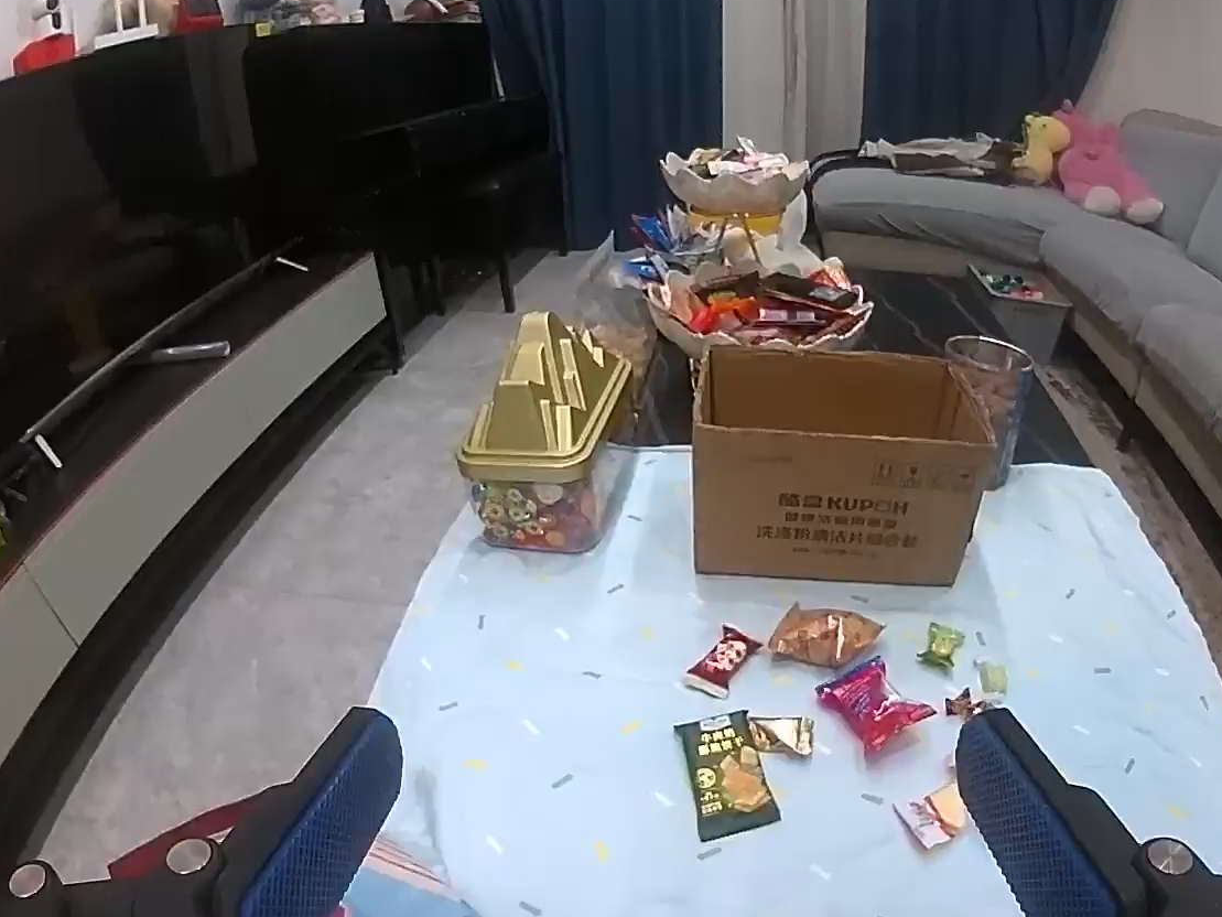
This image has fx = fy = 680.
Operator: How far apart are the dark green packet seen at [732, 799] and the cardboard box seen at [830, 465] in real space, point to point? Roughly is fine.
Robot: ~249 mm
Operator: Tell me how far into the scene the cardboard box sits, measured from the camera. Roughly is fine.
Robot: ~495 mm
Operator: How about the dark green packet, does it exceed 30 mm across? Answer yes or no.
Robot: yes
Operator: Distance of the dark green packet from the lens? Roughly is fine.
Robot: ~408 mm
